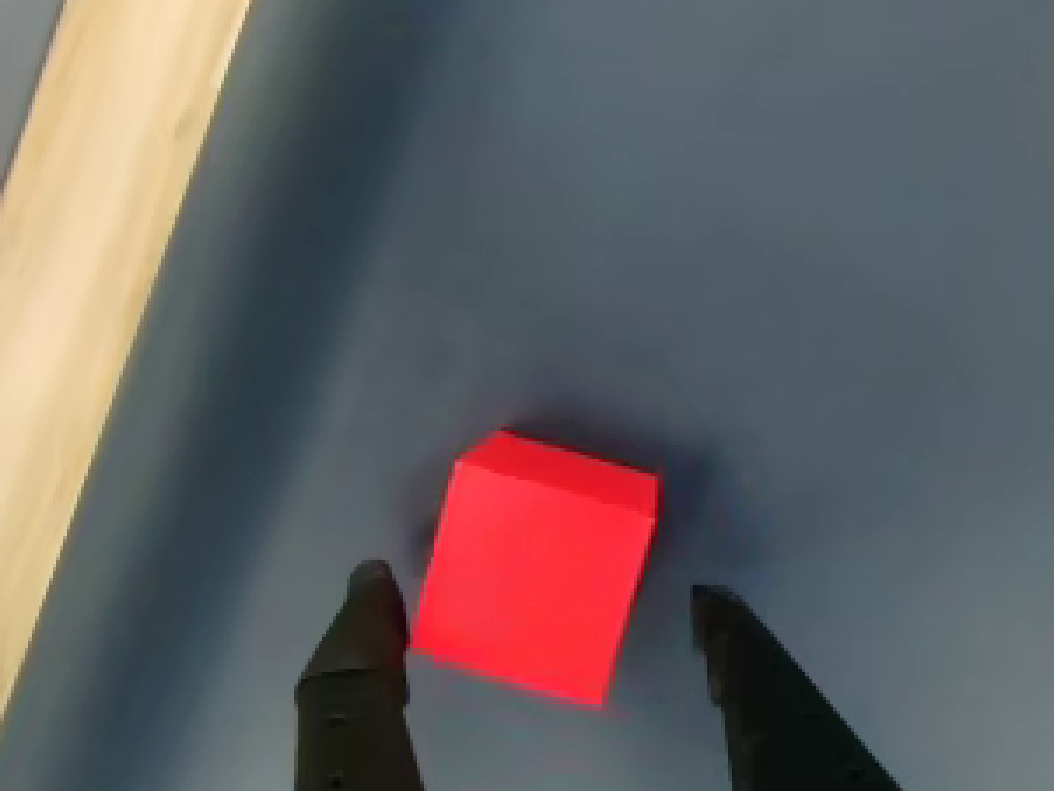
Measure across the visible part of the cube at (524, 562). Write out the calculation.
Actual size ≈ 3.3 cm
Endpoints: (434, 536), (636, 595)
Size in the image = √((636 - 434)² + (595 - 536)²) = 210 px
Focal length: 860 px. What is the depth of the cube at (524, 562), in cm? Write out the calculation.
Distance from the camera = focal length × actual size / size in the image = 860 × 3.3 / 210 = 13.5 cm
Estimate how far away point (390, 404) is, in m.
0.156
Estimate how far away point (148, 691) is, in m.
0.170
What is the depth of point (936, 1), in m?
0.137
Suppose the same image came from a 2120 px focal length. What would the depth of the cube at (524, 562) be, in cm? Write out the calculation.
Distance from the camera = focal length × actual size / size in the image = 2120 × 3.3 / 210 = 33.3 cm
